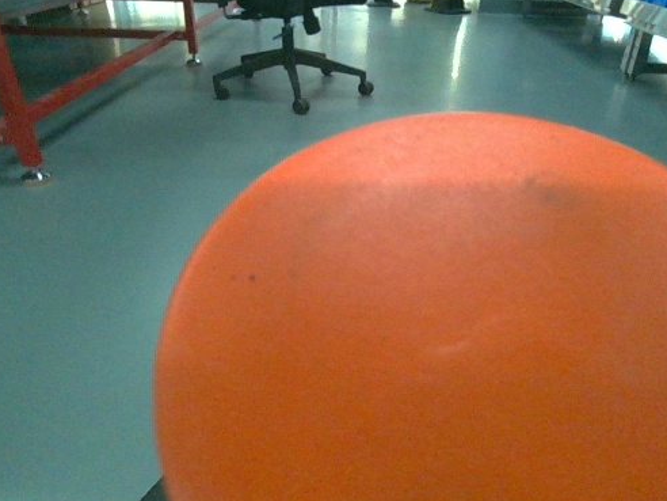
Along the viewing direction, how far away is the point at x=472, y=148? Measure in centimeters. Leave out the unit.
9.4

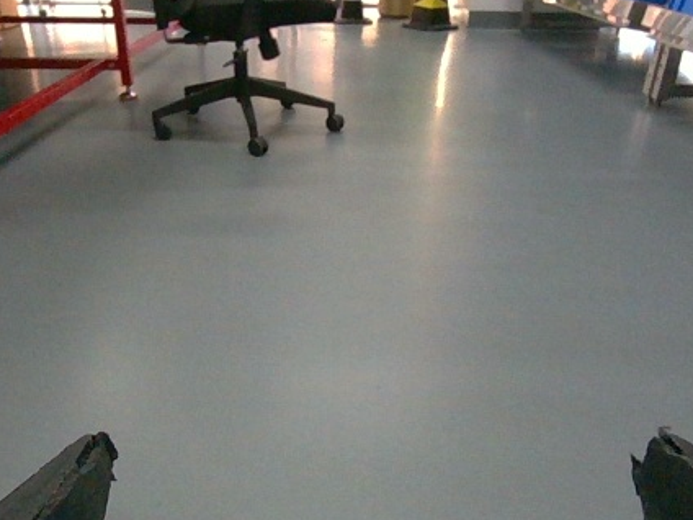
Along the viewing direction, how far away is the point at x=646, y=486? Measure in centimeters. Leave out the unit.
9.9

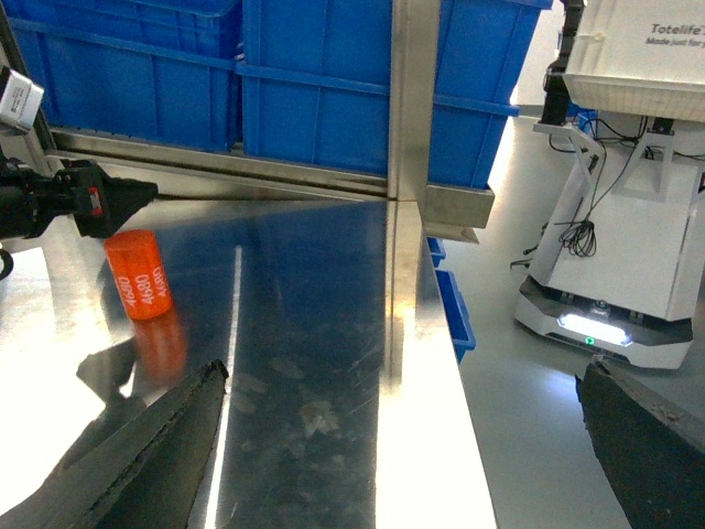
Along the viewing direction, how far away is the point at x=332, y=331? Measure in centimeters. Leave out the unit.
44.8

